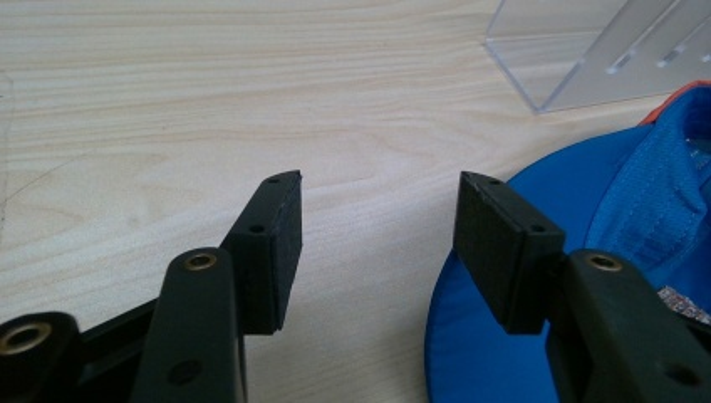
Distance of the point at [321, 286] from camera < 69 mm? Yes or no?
no
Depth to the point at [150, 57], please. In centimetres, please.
17.5 cm
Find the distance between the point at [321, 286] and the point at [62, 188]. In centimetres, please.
10.2 cm
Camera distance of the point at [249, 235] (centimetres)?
7.4 cm
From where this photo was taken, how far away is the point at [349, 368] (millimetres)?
120 mm
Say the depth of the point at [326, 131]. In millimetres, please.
170 mm
